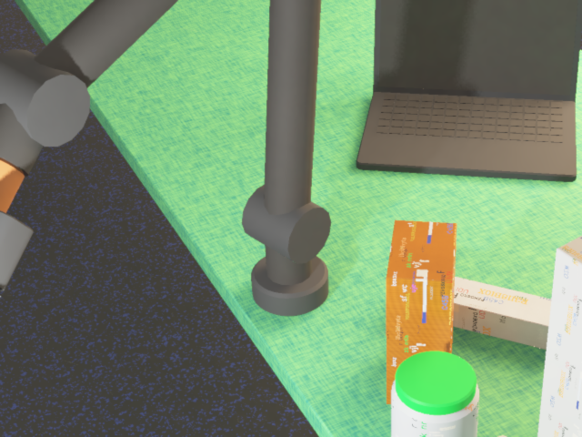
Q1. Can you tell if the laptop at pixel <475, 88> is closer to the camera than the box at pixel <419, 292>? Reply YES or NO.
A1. NO

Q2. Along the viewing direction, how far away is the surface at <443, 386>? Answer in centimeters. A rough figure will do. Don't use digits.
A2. One hundred seventeen centimetres

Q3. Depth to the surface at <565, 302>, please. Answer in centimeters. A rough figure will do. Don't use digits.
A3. One hundred six centimetres

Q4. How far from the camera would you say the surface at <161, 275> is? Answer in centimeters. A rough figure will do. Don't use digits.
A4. Two hundred sixty-one centimetres

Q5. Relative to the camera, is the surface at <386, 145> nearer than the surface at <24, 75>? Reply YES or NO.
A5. NO

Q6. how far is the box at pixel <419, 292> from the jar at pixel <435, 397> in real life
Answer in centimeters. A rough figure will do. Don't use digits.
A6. Eleven centimetres

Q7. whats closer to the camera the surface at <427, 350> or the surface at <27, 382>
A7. The surface at <427, 350>

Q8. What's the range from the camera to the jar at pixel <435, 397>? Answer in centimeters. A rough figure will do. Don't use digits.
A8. One hundred fifteen centimetres

